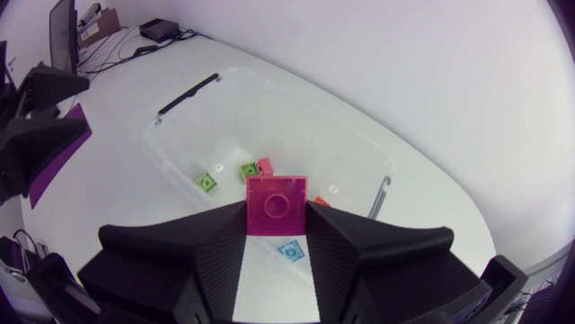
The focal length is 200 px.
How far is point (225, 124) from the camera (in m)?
0.34
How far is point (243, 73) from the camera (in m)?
0.29
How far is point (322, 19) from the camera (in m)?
0.43
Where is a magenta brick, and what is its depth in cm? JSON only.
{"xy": [276, 200], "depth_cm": 10.1}
